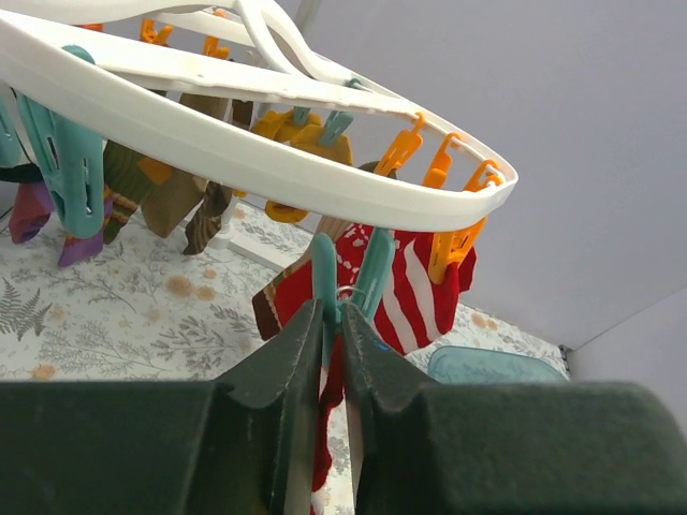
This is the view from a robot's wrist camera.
the surface at [487, 279] rearward offset from the surface at [30, 335] = 41.4 centimetres
Euclidean the surface at [30, 335]–the surface at [487, 279] = 82.3 centimetres
the surface at [166, 85] distance to camera = 17.3 centimetres
